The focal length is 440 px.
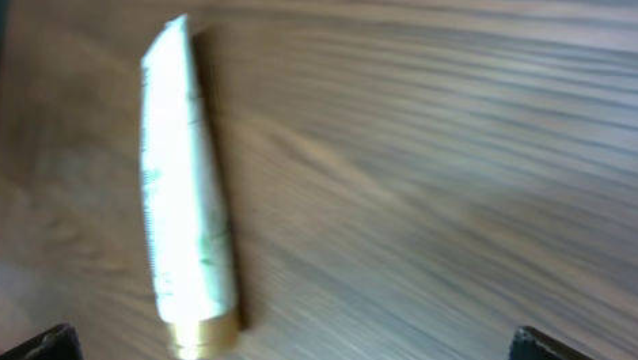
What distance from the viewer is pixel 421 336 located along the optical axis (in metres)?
0.252

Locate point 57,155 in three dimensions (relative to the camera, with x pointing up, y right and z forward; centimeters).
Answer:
(2.2, -23.8, 38.6)

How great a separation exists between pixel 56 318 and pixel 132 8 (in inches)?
11.64

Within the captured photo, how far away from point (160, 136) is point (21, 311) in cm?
30.5

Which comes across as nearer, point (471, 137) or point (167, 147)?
point (471, 137)

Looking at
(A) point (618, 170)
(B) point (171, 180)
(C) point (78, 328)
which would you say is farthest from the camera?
(C) point (78, 328)

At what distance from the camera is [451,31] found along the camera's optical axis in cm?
23.5

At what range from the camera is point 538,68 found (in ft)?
0.721

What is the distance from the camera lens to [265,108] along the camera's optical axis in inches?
11.28

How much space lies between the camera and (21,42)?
39.8 centimetres

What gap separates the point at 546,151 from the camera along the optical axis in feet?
0.722

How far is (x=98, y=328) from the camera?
14.84 inches

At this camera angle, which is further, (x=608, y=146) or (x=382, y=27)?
(x=382, y=27)

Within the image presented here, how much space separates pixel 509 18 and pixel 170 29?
0.194 m

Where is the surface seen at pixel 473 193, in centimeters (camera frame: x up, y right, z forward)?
(-0.7, 8.0, 23.6)

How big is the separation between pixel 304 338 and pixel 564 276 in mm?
155

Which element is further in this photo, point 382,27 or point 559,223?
point 382,27

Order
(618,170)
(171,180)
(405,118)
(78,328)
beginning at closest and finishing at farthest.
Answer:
(618,170) < (405,118) < (171,180) < (78,328)

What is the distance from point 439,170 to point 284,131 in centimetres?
9.9

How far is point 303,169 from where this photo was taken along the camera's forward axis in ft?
0.910

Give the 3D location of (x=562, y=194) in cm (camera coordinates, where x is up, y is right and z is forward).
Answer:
(-0.7, 11.7, 21.8)

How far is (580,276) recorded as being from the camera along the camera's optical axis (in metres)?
0.217

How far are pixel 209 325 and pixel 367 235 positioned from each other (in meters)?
0.115
